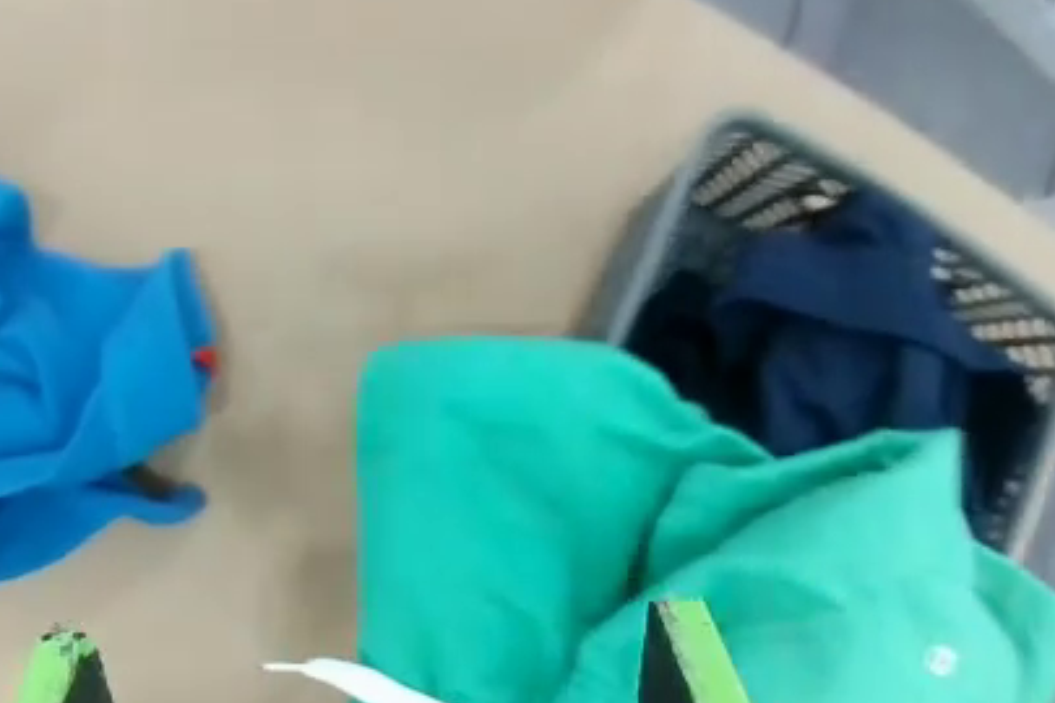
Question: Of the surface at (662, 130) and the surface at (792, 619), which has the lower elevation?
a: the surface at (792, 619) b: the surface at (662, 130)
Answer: b

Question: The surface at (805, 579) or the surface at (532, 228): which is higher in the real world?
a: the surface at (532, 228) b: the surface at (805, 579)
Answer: b

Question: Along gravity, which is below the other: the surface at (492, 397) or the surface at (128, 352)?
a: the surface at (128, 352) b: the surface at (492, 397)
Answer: a

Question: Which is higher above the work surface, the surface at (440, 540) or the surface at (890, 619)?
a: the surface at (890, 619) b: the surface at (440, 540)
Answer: a

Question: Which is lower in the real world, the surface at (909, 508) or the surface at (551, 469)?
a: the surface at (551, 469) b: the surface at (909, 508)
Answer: a

